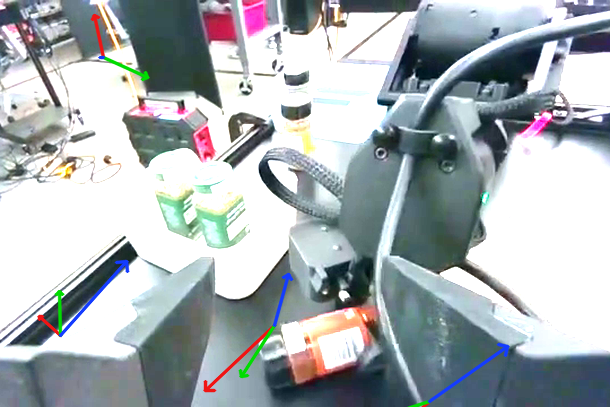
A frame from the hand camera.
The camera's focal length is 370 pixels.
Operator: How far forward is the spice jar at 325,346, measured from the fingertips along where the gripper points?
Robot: 13.0 centimetres
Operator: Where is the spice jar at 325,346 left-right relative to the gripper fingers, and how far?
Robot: right by 3.5 centimetres
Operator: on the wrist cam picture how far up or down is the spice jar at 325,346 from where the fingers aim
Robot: down by 14.1 centimetres
